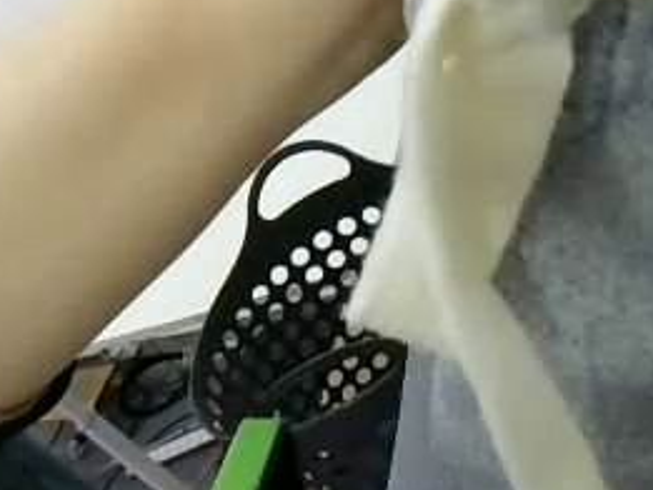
**At what distance from the camera does point <241, 383> appear?**
roughly 68 cm

**Measure the straight-line distance from point <241, 383> to point <113, 473>.**
roughly 206 cm

**Estimate the true distance between point <211, 256> and point <201, 248>.**
roughly 4 cm

